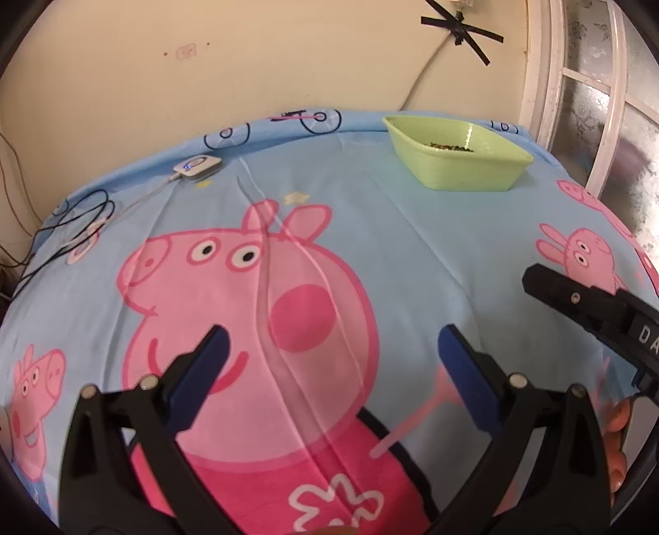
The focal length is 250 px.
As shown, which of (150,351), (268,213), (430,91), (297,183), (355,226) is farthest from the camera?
(430,91)

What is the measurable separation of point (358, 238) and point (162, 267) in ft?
0.580

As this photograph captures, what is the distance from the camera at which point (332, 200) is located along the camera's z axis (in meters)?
0.248

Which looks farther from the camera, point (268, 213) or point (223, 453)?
point (268, 213)

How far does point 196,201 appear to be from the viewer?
10.68 inches

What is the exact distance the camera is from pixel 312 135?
38.2 centimetres

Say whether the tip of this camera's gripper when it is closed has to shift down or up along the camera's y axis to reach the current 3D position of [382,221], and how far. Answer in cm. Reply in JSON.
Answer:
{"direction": "up", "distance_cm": 7.1}

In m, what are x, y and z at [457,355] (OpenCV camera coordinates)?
(0.049, 0.036, 0.085)

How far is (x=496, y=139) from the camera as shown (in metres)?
0.286

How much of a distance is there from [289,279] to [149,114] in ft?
1.374

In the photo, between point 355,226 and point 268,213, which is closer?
point 355,226

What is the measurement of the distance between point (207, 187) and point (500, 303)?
0.341m

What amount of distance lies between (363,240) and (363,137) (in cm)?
26.5

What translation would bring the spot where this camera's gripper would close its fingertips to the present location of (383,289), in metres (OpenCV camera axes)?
(0.035, -0.017, 0.036)

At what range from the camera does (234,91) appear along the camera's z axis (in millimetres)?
334

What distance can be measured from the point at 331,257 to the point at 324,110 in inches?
12.50

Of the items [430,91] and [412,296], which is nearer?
[412,296]

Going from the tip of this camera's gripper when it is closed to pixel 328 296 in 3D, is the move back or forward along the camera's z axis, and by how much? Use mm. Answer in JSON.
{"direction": "forward", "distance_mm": 35}

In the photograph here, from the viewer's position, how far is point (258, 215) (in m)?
0.235

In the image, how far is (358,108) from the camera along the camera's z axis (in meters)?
0.408

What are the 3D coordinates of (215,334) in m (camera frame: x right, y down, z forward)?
(-0.047, 0.029, 0.091)

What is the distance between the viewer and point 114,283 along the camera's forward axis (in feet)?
0.589

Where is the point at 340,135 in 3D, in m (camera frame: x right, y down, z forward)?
(0.014, -0.209, 0.383)

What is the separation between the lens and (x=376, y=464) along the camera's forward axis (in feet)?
0.298

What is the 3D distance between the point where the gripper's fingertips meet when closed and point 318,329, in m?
0.020

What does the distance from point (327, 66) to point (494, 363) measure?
1.522 ft

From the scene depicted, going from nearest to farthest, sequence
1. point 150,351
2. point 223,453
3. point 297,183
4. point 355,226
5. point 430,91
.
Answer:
point 223,453 < point 150,351 < point 355,226 < point 297,183 < point 430,91
